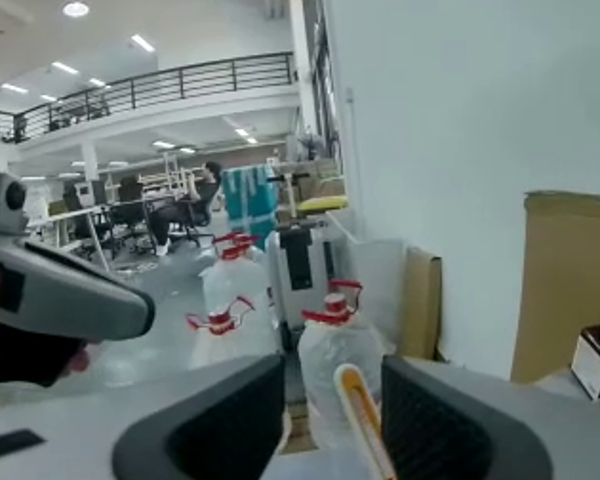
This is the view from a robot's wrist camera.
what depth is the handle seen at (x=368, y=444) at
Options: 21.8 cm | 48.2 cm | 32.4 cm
21.8 cm
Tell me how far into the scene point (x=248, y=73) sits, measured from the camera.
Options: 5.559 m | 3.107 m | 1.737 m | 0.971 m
5.559 m
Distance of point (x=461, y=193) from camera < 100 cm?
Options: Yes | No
Yes
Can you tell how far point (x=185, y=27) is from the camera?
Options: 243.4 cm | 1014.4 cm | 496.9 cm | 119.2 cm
496.9 cm
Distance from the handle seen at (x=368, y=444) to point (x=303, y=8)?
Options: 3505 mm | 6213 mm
6213 mm
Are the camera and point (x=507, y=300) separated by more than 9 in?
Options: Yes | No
Yes
